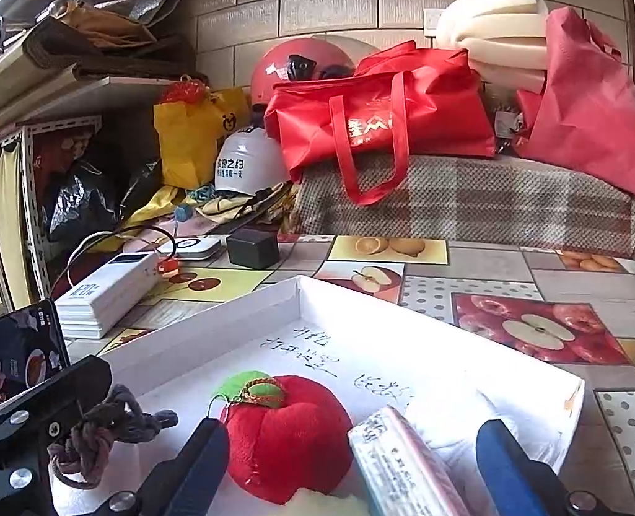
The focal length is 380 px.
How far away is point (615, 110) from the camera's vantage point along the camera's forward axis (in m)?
0.46

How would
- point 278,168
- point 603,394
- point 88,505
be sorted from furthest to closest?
point 278,168, point 603,394, point 88,505

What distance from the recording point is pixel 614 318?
307 mm

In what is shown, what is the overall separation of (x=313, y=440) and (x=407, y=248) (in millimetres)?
389

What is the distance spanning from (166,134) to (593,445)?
936mm

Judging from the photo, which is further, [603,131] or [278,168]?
[278,168]

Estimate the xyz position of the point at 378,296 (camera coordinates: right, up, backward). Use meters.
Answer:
(0.062, -0.039, -0.388)

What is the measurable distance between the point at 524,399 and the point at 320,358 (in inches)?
5.91

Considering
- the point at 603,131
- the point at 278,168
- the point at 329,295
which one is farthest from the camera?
the point at 278,168

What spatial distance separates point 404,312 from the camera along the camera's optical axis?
0.869ft

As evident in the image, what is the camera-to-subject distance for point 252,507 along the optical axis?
0.16 m

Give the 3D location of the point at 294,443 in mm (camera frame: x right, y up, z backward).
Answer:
(-11, -78, -149)

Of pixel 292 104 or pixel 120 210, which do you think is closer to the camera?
pixel 292 104

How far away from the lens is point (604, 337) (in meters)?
0.28

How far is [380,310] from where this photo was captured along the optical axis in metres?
0.28

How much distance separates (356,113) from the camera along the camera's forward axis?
0.64 m

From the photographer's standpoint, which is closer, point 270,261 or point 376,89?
point 270,261

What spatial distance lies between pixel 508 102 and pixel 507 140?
0.09m

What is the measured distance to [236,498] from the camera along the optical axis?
161 mm

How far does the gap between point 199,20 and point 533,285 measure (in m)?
1.18

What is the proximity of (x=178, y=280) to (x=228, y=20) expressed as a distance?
91.1 cm

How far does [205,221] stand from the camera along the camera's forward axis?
83.2 cm

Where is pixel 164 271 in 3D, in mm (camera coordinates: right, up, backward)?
(-203, -12, -480)
